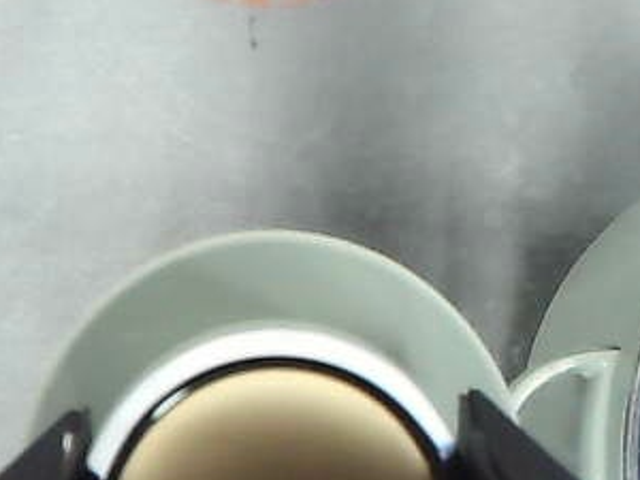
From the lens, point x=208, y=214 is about 43.5 centimeters away.
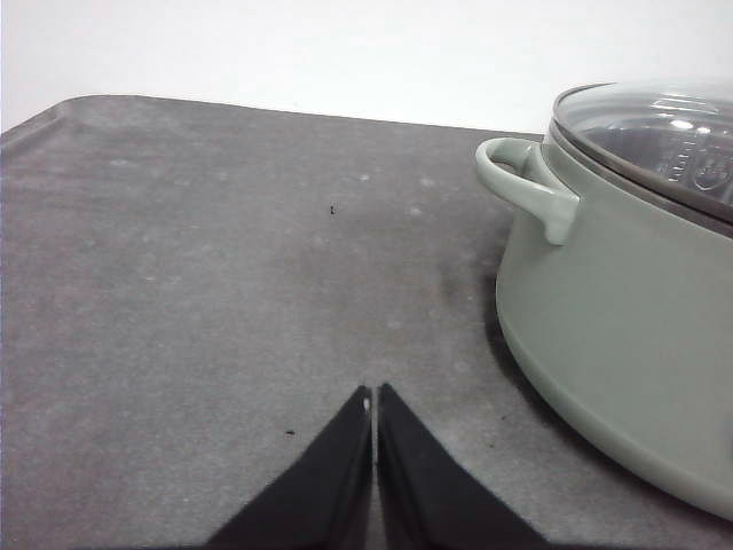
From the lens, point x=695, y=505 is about 23.1 centimeters away.
